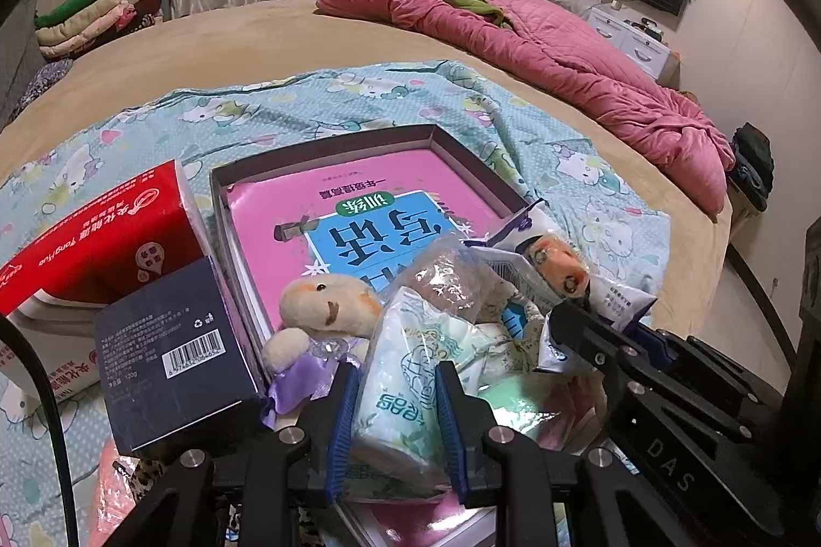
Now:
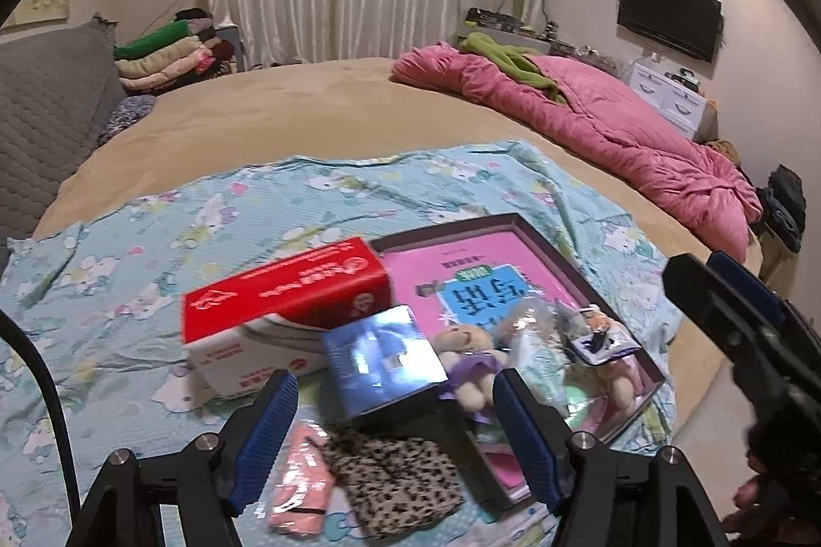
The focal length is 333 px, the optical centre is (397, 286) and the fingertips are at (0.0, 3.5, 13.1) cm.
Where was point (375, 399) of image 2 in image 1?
[141, 428]
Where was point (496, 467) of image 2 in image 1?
[379, 524]
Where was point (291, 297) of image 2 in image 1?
[61, 262]
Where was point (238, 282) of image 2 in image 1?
[31, 250]
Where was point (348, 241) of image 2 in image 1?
[153, 168]
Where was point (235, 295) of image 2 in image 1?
[20, 269]
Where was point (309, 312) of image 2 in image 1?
[76, 282]
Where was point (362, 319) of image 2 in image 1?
[151, 284]
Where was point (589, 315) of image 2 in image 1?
[540, 259]
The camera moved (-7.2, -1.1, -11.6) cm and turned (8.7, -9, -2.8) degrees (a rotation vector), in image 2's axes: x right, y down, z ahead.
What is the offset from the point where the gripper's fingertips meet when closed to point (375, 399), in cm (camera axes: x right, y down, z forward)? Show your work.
Match in image 1: (141, 428)
Lens distortion: too large to triangulate
Depth by eye ≈ 21.7 cm
Right of the camera ≈ -1.5 cm
Down from the camera ≈ 7.6 cm
Offset = (right, down, depth) − fingertips = (-1.5, 7.6, 21.7) − (0.0, 3.5, 13.1) = (-1.5, 4.1, 8.6) cm
Between the fingers? no
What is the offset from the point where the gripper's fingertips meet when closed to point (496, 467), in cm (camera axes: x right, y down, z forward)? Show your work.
Match in image 1: (379, 524)
Lens distortion: noticeable, but triangulation still works here
Without the rotation = (379, 524) rotated by (-8.7, 9, 2.8) degrees = (418, 611)
Disparity in y = 611 − 467 = 144 px
Pixels from centre = 611 − 286 = 325 px
Depth = (focal length × move down − pixels from centre × move ahead) / disparity = (333 × (-1.1) − 325 × (-11.6)) / 144 = (-366.3 − (-3770)) / 144 = 3403.7 / 144 = 23.6 cm
Right of the camera ≈ 8.1 cm
Down from the camera ≈ 14.9 cm
Offset = (right, down, depth) − fingertips = (8.1, 14.9, 23.6) − (0.0, 3.5, 13.1) = (8.1, 11.4, 10.5) cm
Between the fingers? no
